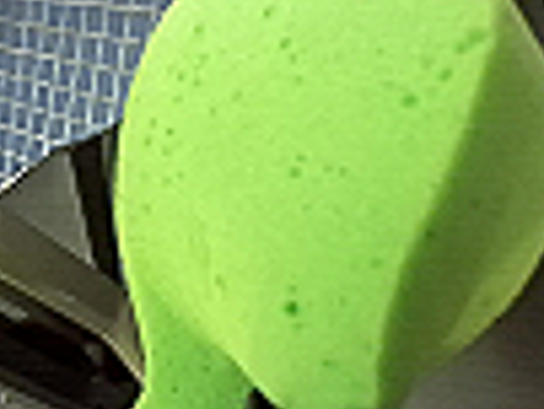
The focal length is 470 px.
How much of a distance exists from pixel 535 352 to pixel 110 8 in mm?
784

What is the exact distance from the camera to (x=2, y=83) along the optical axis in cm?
92.5

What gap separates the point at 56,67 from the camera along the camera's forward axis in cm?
85.4

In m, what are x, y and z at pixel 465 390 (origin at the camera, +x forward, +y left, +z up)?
(0.309, -0.119, -0.115)

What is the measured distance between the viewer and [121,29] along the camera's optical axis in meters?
0.78

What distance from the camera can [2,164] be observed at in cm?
94.1

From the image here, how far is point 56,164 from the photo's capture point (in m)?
0.49

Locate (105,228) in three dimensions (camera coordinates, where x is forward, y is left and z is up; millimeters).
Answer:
(479, 176, -26)

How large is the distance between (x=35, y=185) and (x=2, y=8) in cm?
63.6

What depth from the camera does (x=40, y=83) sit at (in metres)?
0.88

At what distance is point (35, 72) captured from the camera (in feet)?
2.89

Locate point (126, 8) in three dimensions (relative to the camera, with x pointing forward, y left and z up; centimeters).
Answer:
(77.2, 24.8, 33.6)

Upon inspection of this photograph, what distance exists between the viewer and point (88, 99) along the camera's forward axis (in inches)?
32.35

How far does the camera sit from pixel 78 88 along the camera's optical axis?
0.83m

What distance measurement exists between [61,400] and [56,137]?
0.75 meters
